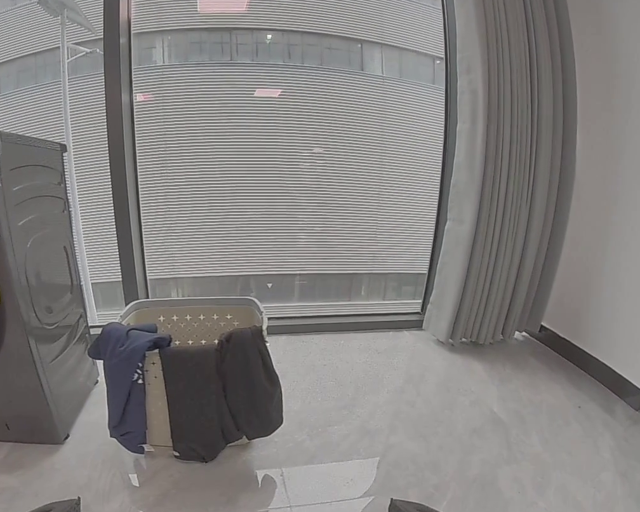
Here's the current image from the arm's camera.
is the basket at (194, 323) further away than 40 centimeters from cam Yes.
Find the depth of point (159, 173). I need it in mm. 1299 millimeters.
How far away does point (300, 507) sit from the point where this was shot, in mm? 608 millimeters.
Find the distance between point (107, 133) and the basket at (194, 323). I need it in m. 0.805 meters.
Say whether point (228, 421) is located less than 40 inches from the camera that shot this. Yes.
